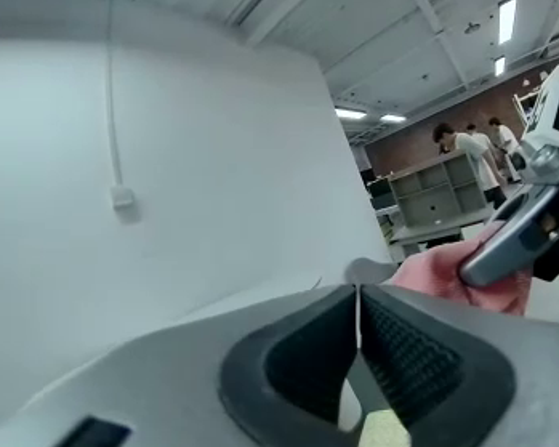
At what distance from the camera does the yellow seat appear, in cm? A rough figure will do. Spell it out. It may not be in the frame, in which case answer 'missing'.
missing
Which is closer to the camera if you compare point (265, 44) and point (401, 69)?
Point (265, 44).
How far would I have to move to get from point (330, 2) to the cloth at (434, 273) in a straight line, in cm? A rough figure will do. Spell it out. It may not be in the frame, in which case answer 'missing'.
Two hundred forty-one centimetres.
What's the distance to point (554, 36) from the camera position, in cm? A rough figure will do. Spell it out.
One hundred sixty-four centimetres.
